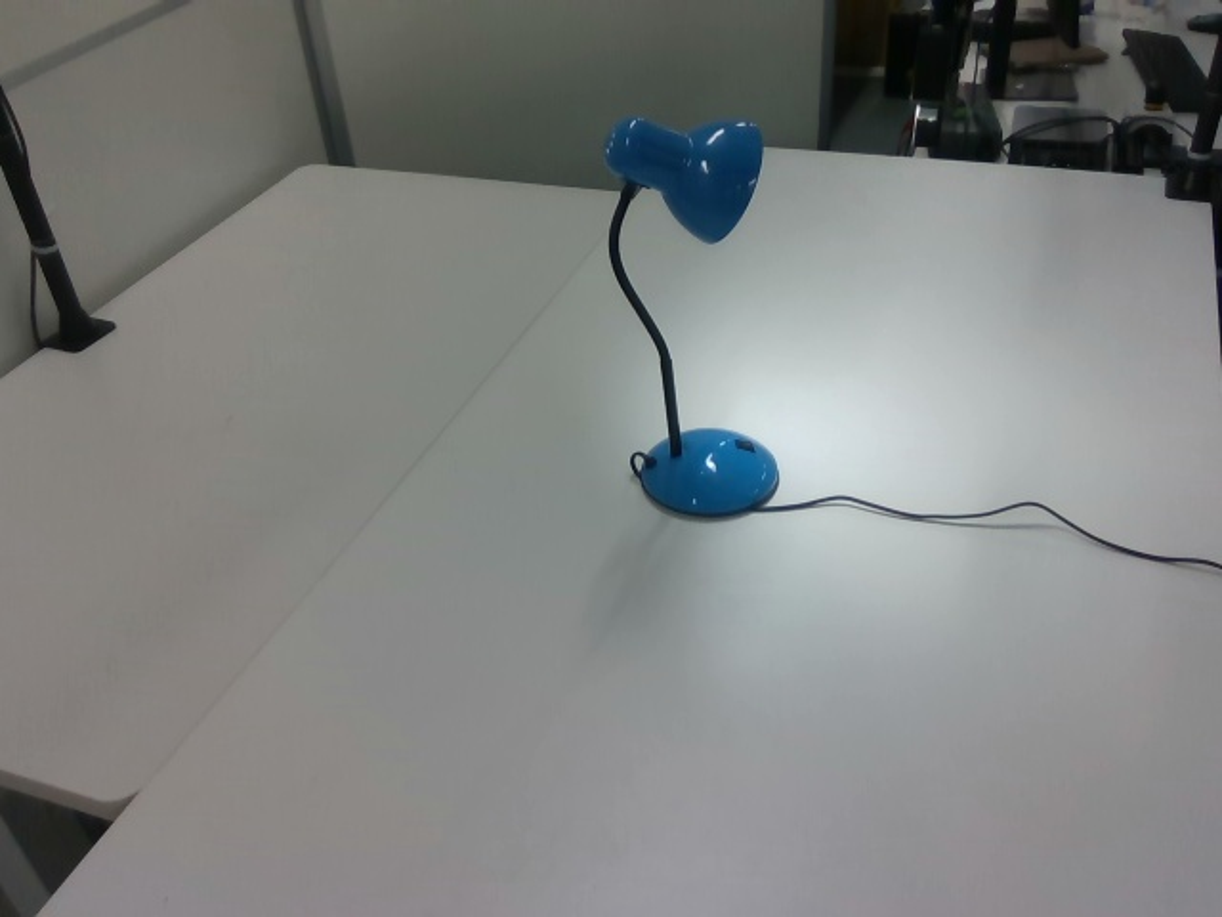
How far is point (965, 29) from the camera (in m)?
0.96
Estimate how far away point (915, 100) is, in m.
0.95
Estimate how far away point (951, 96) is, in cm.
105.2
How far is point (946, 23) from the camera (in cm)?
94.6
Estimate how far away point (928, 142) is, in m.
0.98
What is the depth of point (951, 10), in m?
0.94
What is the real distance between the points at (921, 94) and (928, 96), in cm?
0.7
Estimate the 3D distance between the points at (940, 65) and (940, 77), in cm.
0.9
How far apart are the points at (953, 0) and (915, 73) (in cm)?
6.3
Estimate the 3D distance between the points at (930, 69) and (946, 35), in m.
0.03
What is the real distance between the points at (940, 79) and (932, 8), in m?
0.06
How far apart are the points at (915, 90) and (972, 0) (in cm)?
8.1
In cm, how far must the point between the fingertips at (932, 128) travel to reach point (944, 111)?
4.4
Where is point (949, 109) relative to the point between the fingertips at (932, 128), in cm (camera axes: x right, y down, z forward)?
2.3, -2.5, 2.8
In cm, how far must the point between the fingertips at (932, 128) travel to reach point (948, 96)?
4.6
